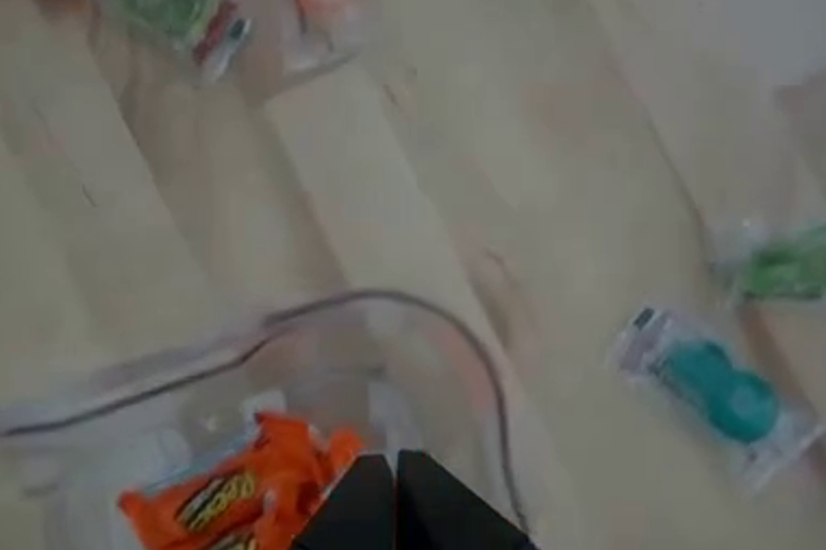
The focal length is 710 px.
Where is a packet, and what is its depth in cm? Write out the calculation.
Position in the image: (668, 355)
Edges: (637, 314), (787, 462)
Size in the image = √((787 - 637)² + (462 - 314)²) = 211 px
True size ≈ 7.8 cm
Distance = focal length · true size / size in the image = 710 · 7.8 / 211 = 26.2 cm
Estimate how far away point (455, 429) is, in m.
0.268
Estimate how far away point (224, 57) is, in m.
0.279
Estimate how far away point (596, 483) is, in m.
0.265
